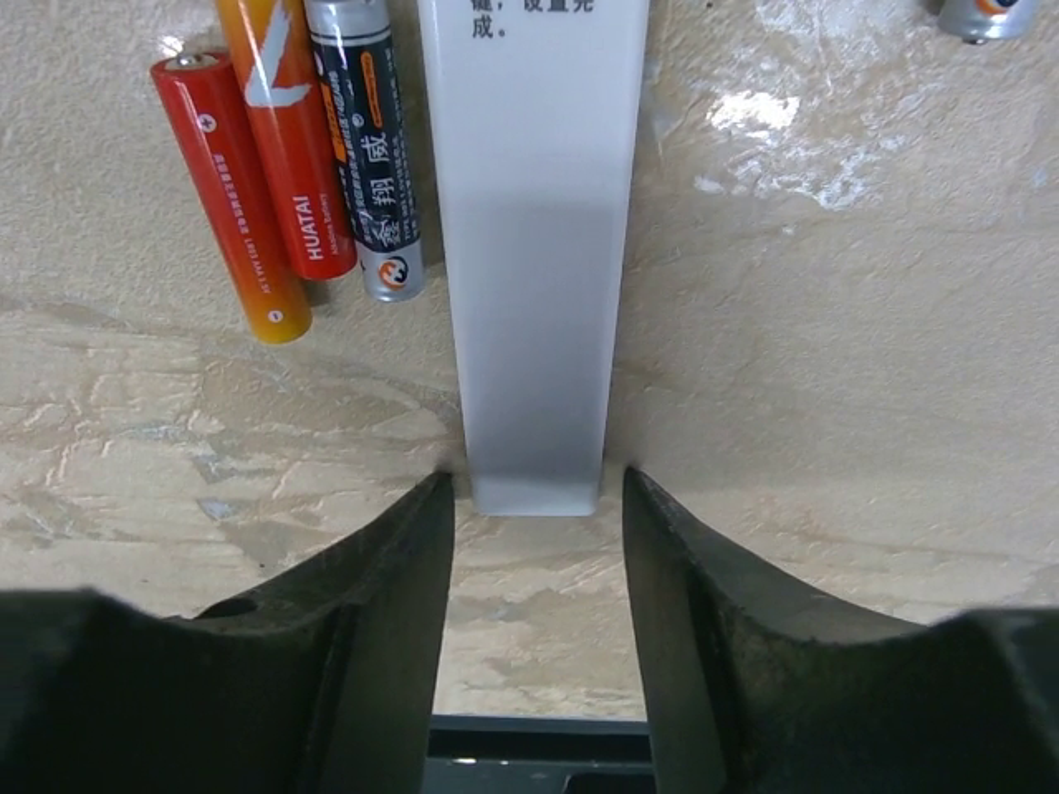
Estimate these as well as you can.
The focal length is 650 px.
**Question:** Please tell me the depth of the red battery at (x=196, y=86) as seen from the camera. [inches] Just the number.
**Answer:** 3.2

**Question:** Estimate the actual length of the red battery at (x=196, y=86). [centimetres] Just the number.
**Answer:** 4.3

